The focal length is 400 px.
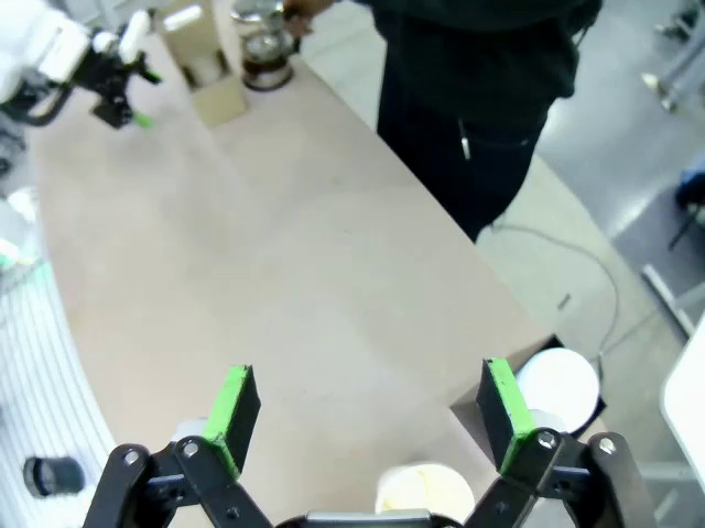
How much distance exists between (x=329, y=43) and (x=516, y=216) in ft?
4.787

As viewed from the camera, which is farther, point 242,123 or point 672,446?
point 672,446

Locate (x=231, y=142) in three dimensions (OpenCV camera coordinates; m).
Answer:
(-0.206, -0.227, 0.643)

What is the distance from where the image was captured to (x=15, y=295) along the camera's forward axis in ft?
2.221

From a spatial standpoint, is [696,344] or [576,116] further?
[576,116]

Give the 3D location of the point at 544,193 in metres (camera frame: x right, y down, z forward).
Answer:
(0.906, -0.387, 1.723)

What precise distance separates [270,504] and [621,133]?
2542mm

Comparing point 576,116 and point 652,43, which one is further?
point 652,43

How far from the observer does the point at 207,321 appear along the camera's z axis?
1.754ft

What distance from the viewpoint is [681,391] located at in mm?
502

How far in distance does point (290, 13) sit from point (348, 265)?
456 mm

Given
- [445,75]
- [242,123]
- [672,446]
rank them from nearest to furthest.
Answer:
[445,75], [242,123], [672,446]

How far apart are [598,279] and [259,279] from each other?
159.0 cm

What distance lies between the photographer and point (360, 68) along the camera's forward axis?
201.0 cm

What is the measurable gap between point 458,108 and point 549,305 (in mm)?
1235

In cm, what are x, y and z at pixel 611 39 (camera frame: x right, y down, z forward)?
(208.9, -190.2, 234.5)

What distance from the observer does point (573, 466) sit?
8.1cm

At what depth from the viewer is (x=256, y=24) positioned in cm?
54.6

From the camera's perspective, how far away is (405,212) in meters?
0.602

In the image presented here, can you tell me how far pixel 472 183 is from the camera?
2.300ft

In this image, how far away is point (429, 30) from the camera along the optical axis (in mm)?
449

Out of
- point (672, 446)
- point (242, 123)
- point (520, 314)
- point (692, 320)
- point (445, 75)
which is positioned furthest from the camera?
point (692, 320)

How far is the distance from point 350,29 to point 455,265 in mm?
2186
